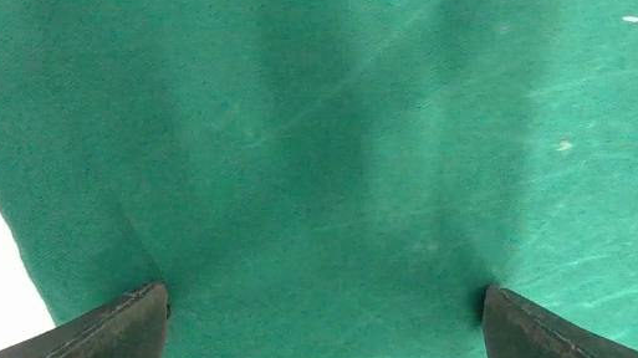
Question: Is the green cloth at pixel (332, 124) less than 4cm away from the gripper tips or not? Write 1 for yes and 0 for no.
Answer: 0

